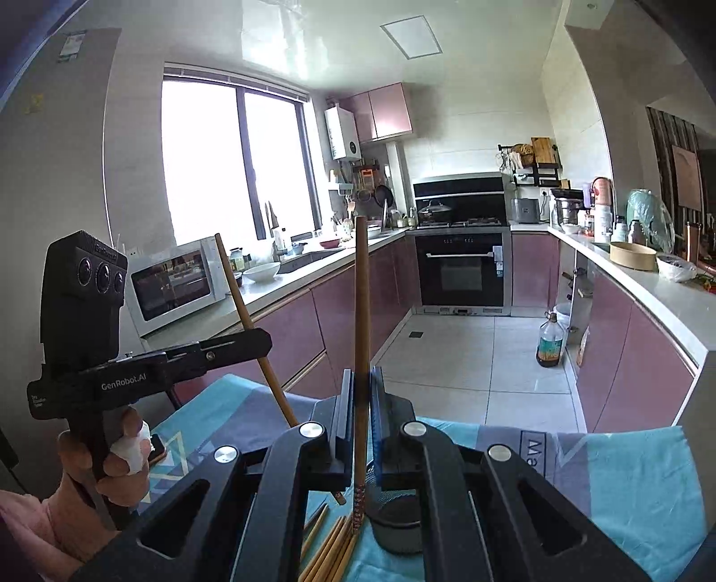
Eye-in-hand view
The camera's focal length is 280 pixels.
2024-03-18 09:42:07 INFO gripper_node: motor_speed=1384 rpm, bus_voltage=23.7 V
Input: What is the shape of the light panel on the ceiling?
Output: Rectangular
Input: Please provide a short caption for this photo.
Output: Handheld grippers holding wooden sticks in a kitchen
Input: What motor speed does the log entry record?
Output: 1384 rpm
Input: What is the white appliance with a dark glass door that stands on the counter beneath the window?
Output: A microwave oven
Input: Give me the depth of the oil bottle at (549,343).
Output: 1.37 m
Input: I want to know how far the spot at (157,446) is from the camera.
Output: 0.36 m
